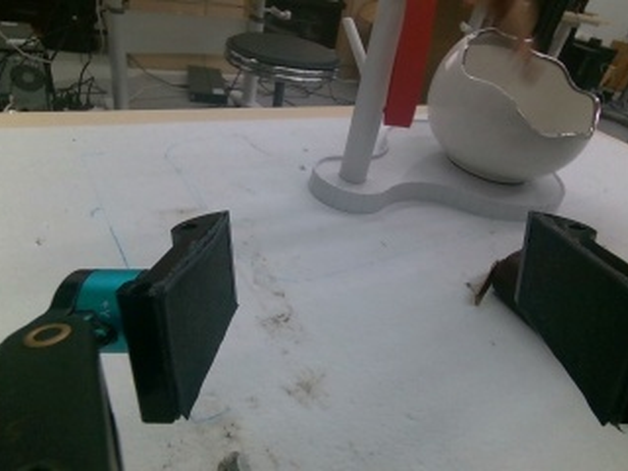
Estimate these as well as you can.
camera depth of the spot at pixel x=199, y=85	82 inches
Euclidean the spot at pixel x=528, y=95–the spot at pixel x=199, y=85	77 inches
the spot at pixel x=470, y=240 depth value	12 inches
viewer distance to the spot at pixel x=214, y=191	11 inches
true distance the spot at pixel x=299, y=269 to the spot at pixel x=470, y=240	5 inches
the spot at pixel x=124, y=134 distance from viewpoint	13 inches
